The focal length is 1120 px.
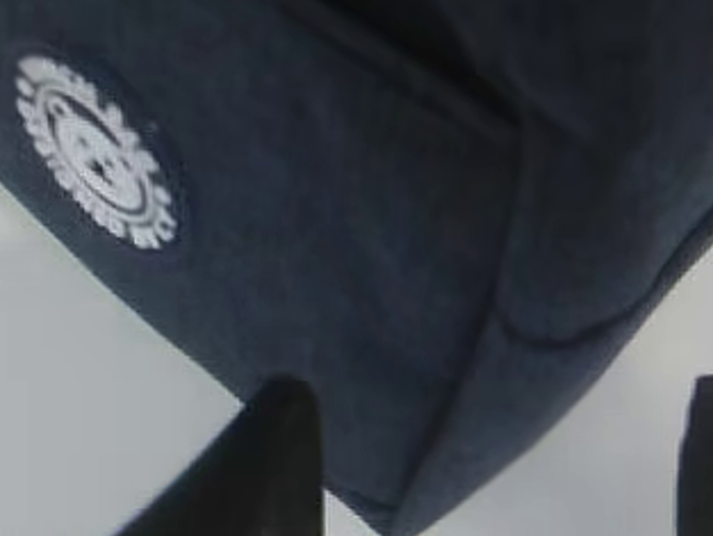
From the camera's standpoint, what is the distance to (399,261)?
12.4cm

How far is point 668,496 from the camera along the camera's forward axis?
0.225 m

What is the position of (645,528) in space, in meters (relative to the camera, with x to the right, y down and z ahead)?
(0.057, 0.051, 0.224)

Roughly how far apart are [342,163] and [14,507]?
145mm

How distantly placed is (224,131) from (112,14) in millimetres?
19

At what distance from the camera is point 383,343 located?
0.452ft

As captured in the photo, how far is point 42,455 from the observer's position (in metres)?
0.238

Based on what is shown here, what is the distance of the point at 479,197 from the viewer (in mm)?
107

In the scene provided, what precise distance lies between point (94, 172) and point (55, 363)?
0.089 meters

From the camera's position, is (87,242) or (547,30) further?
(87,242)

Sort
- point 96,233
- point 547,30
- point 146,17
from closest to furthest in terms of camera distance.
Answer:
1. point 547,30
2. point 146,17
3. point 96,233

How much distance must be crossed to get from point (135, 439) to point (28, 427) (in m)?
0.022

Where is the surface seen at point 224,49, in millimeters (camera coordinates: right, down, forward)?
(-14, -24, 121)

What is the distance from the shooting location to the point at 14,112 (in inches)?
6.66

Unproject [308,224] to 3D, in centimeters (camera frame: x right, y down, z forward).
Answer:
(-0.6, -0.5, 13.2)

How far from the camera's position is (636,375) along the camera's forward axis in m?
0.230

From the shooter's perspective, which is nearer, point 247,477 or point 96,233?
point 247,477

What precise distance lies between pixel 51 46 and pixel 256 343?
0.049m

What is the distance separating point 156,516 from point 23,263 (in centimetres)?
16.3

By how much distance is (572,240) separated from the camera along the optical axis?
10.8 cm

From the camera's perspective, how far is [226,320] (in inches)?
6.55

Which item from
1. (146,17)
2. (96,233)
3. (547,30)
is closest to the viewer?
(547,30)

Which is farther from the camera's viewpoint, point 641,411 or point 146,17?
point 641,411
